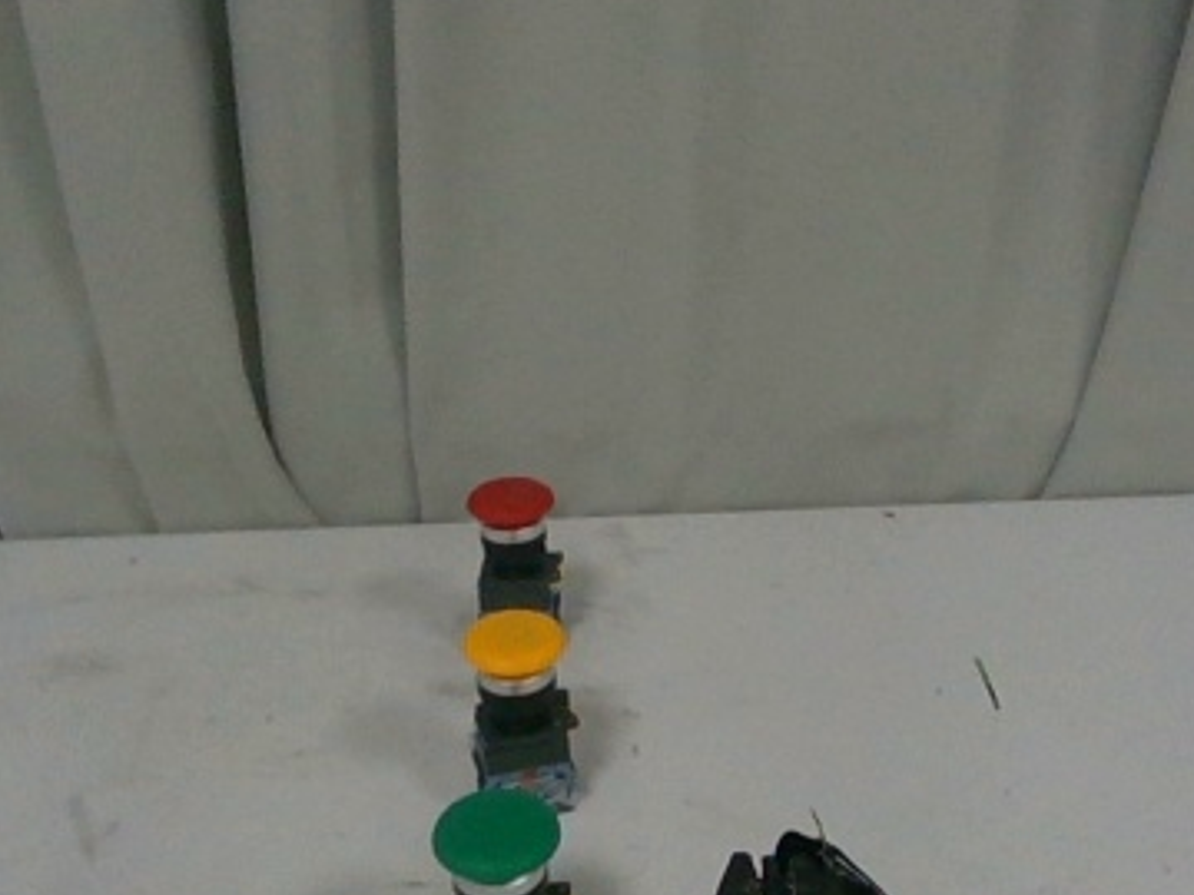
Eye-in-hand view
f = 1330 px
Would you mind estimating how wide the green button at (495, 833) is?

Probably around 37 mm.

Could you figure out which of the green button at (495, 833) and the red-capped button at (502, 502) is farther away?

That's the red-capped button.

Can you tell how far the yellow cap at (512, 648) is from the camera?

It's 473 mm away.

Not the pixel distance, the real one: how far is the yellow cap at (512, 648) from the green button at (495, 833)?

I get 98 mm.

